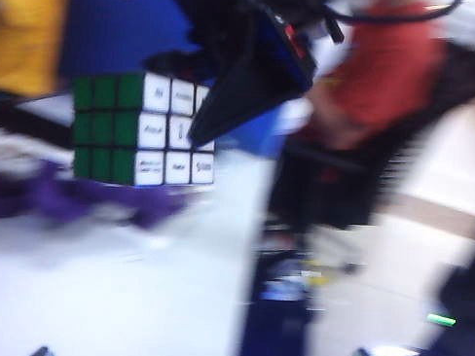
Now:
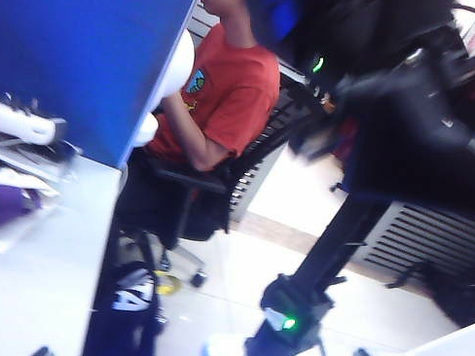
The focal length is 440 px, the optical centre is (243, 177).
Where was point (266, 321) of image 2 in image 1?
[435, 331]
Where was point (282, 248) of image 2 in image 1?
[443, 233]
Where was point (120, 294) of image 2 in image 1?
[267, 284]
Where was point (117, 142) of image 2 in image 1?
[257, 133]
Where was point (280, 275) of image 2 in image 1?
[451, 278]
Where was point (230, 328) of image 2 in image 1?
[389, 320]
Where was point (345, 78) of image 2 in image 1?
moved
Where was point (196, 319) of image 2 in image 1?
[351, 309]
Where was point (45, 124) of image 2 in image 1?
hidden
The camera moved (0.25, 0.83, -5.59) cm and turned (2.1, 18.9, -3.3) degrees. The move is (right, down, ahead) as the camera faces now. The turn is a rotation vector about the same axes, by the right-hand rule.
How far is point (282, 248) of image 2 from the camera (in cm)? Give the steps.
Match in image 1: (443, 233)
Lens distortion: small
With the camera's turn undone = (443, 233) rotated by (-2.1, -18.9, 3.3) degrees = (283, 251)
Parallax in y = 251 − 248 = 3 px, too small to triangulate
Depth by eye ≈ 277.1 cm
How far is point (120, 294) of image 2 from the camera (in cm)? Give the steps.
Match in image 1: (267, 284)
Lens distortion: small
With the camera's turn undone = (267, 284) rotated by (-2.1, -18.9, 3.3) degrees = (111, 303)
Parallax in x = 111 − 120 = -9 px, too small to triangulate
Depth by eye ≈ 113.6 cm
